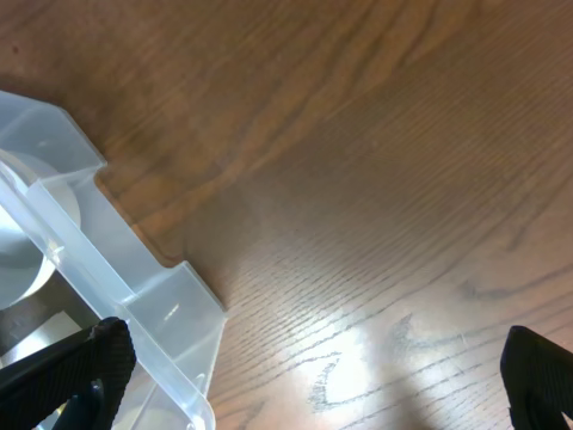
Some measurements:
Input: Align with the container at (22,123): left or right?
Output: Left.
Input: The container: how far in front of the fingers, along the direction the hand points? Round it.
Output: About 20 cm.
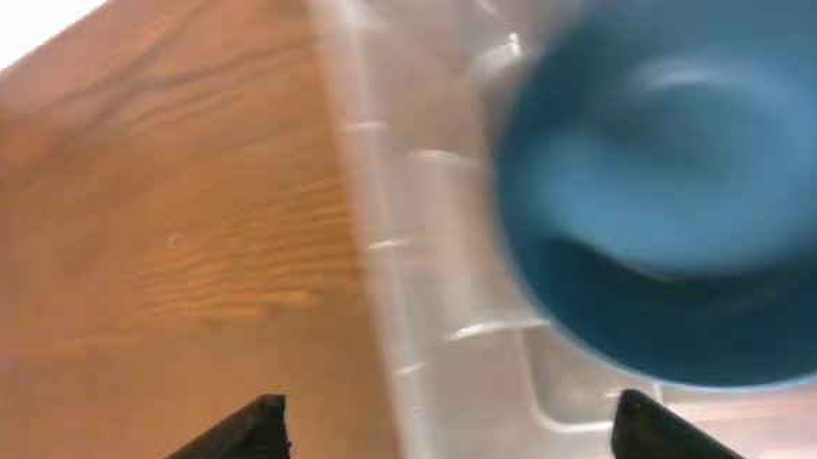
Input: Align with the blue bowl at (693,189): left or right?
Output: Right.
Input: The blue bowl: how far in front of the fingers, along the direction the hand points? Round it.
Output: About 15 cm.
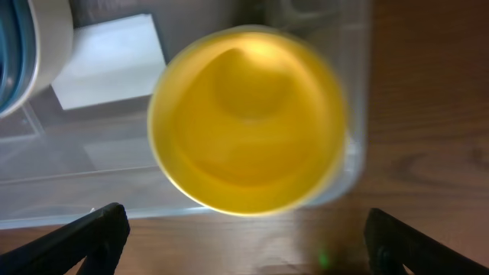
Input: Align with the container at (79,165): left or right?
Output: Left.
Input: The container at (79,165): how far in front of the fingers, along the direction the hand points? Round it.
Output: About 18 cm.
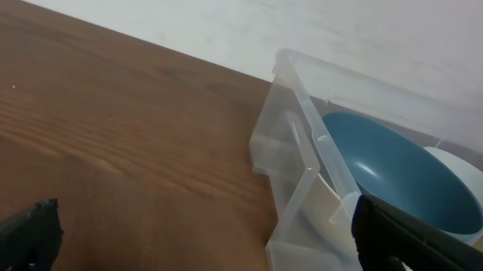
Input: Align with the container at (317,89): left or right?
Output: Right.
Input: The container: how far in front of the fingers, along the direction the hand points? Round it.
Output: About 30 cm.
